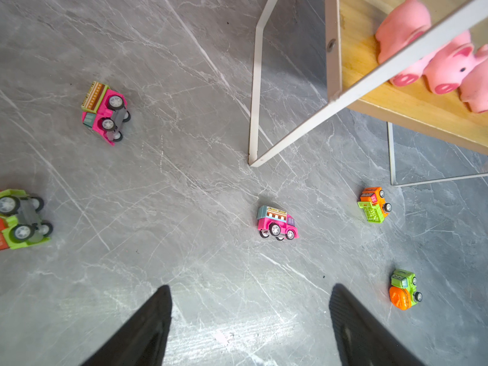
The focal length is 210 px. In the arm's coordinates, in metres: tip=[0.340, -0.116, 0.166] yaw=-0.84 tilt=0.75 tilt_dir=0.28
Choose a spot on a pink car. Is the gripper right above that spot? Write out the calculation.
Pink car: at (275, 221)
Going straight down, the gripper lands at: (199, 253)
Offset right in the picture ≈ 0.085 m
Offset up in the picture ≈ 0.034 m
Picture right, in the arm's axes = (cos(yaw), sin(yaw)) = (cos(-0.84), sin(-0.84)) = (0.667, -0.745)
Picture up, in the arm's axes = (-sin(yaw), cos(yaw)) = (0.745, 0.667)
Move = offset right × picture right + offset up × picture up = 0.085 × (0.667, -0.745) + 0.034 × (0.745, 0.667) = (0.082, -0.041) m
New position = tip + move = (0.340, -0.116) + (0.082, -0.041) = (0.422, -0.157) m
Distance to move = √(0.082² + (-0.041)²) = 0.092 m
Lined up (within 0.02 m)? 0.092 ≥ 0.02, so no
